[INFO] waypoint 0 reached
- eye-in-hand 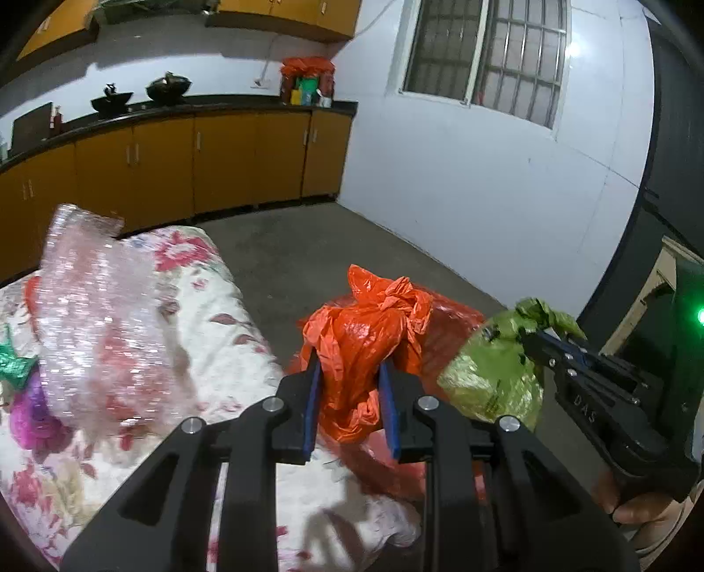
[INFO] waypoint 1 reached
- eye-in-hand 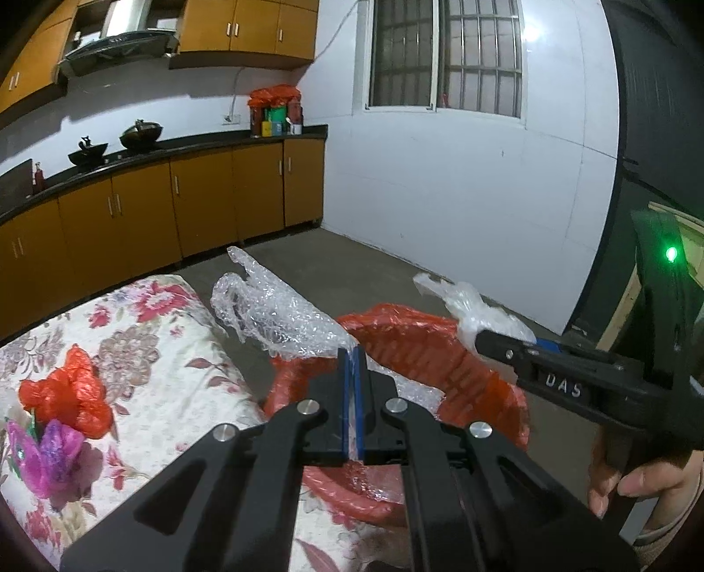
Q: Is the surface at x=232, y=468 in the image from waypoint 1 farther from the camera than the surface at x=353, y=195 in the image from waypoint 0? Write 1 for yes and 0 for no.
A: 0
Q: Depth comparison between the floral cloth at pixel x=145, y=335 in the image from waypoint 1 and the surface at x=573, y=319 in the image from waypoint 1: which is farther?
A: The surface at x=573, y=319 in the image from waypoint 1
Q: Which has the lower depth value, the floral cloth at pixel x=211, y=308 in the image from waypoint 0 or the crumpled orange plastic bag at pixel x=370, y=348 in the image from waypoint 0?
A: The crumpled orange plastic bag
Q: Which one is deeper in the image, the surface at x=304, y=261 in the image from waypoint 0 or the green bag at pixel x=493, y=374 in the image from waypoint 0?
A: The surface at x=304, y=261 in the image from waypoint 0
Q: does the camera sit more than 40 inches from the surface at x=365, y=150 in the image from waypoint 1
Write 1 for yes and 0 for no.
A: 1
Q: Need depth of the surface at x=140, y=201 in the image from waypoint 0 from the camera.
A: 45.5 inches
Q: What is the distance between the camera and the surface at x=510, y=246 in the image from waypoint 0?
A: 48.3 inches
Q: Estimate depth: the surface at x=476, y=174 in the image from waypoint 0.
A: 49.6 inches
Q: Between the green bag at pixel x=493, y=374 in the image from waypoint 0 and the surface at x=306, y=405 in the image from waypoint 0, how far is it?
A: 5.8 inches
